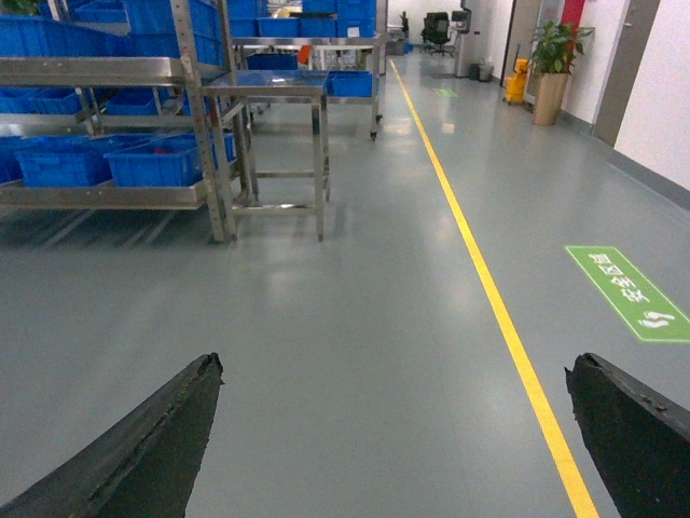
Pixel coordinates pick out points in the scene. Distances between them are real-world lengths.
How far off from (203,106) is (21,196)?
0.96 meters

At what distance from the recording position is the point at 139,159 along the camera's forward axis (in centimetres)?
194.8

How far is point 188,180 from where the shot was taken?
6.720 feet

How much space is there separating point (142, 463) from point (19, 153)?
248.4 cm

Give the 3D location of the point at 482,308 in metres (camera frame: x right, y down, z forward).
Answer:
(0.544, 0.164, 1.787)

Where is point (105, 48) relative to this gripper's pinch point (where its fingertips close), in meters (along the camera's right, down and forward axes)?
(-1.223, -1.115, 2.031)

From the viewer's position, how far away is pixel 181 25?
175.2 centimetres

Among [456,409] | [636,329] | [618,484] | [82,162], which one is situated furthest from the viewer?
[82,162]

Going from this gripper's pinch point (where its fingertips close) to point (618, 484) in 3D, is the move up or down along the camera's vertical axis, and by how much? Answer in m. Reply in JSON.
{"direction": "down", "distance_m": 0.020}

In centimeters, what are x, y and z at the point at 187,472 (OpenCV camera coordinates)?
(-3.2, 4.0, 8.4)

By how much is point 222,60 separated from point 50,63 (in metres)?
0.96

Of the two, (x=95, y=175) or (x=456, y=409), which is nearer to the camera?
(x=456, y=409)

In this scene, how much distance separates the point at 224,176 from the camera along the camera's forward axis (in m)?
2.15

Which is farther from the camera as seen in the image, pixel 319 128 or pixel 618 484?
pixel 319 128

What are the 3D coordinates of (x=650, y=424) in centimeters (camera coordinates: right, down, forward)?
(5.4, 2.8, 7.8)

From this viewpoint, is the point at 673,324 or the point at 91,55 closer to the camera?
the point at 673,324

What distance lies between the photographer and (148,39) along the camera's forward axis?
2.12m

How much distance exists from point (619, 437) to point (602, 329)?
1845 millimetres

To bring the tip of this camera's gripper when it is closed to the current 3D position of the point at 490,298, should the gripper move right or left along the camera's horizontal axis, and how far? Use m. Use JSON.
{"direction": "right", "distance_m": 0.587}

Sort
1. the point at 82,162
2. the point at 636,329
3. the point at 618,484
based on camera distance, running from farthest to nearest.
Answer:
the point at 82,162 > the point at 636,329 > the point at 618,484

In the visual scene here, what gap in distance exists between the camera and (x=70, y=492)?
2.37 inches

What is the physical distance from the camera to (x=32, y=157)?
78.11 inches

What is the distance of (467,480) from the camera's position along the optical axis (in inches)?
44.46

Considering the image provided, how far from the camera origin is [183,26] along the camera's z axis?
1755 millimetres

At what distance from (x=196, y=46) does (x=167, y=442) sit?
246.7 cm

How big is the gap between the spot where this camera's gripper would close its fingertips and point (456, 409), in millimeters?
1337

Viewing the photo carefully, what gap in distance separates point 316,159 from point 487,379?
1262 millimetres
